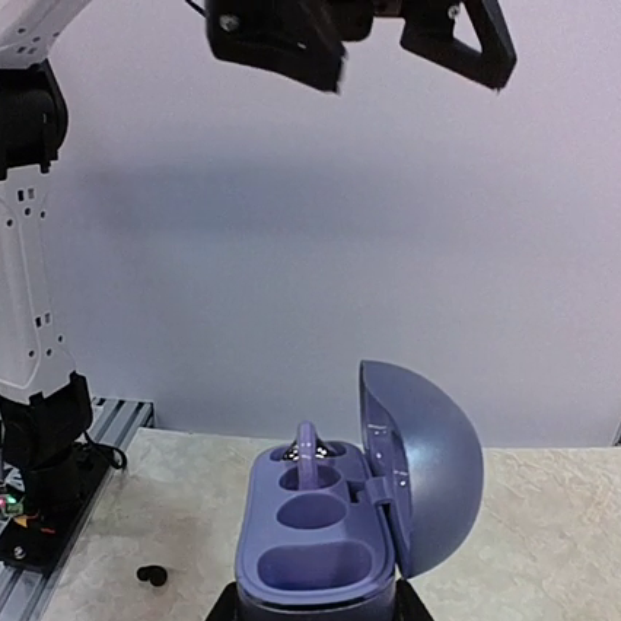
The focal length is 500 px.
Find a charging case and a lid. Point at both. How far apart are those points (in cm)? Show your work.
Charging case: pixel (340, 516), depth ≈ 9.1 cm
Lid: pixel (420, 438), depth ≈ 9.1 cm
Difference across the image ≈ 2.1 cm
Depth difference = 9.1 − 9.1 = 0.0 cm
Distance = √(difference across the image² + depth difference²) = √(2.1² + 0.0²) = 2.1 cm
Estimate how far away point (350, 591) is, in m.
0.068
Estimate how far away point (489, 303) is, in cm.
60.7
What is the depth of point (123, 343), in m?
0.640
